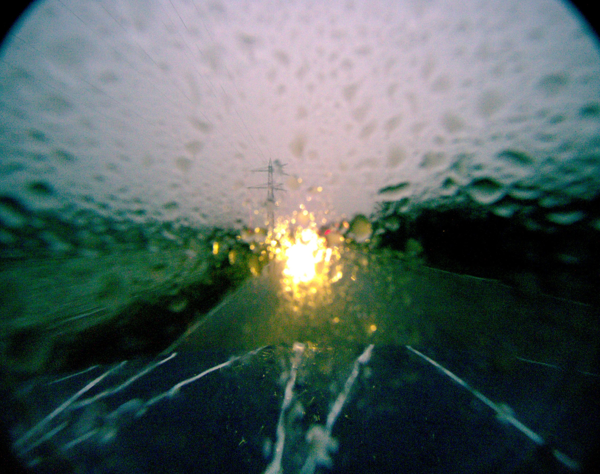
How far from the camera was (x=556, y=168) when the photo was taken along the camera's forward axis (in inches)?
401

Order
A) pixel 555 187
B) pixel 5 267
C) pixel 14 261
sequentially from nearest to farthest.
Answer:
pixel 555 187 < pixel 5 267 < pixel 14 261

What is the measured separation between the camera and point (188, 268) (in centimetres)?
3102

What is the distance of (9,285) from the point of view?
833 inches

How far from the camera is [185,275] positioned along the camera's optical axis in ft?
83.3

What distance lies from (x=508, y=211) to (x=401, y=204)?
15.2 metres

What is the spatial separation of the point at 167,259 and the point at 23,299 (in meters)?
29.3

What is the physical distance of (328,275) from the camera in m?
8.87

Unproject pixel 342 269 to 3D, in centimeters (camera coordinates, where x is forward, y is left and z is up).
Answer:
(1045, -207, -150)

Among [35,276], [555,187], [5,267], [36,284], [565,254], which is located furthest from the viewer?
[5,267]

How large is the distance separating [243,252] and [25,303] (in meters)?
15.6

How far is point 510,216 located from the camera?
36.8ft

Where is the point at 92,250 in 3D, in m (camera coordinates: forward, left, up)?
(67.42, 66.80, -3.56)

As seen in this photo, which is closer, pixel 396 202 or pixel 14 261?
pixel 396 202

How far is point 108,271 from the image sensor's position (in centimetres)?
2939

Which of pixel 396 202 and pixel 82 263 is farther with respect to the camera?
pixel 82 263

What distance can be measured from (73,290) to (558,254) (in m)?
32.4

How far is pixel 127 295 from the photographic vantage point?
54.6ft

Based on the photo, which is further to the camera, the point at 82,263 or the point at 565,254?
the point at 82,263

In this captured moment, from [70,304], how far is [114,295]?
2.36m

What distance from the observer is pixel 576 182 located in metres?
9.98

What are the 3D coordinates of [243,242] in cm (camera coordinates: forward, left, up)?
(1812, 495, -24)

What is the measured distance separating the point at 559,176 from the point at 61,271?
162 ft
